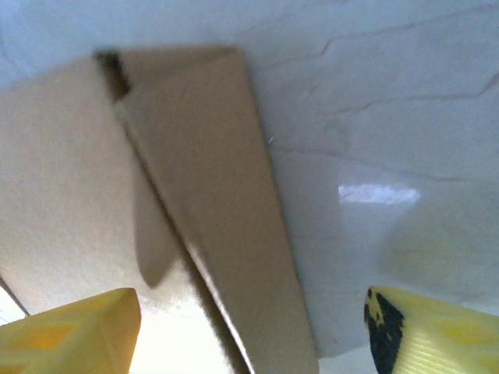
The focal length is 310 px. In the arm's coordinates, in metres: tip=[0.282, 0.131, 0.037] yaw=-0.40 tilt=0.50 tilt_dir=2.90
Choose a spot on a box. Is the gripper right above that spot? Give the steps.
Box: at (203, 157)
Where the gripper would land: (250, 303)
Offset right in the image ≈ -0.009 m
Offset up in the image ≈ 0.048 m
Image right, in the arm's axes = (cos(yaw), sin(yaw)) = (cos(-0.40), sin(-0.40)) = (0.921, -0.389)
Image up, in the arm's axes = (-sin(yaw), cos(yaw)) = (0.389, 0.921)
Move = offset right × image right + offset up × image up = -0.009 × (0.921, -0.389) + 0.048 × (0.389, 0.921) = (0.010, 0.048) m
New position = tip + move = (0.282, 0.131) + (0.010, 0.048) = (0.292, 0.179) m
Length of the move = √(0.010² + 0.048²) = 0.049 m
Lined up (within 0.02 m)? 0.049 ≥ 0.02, so no
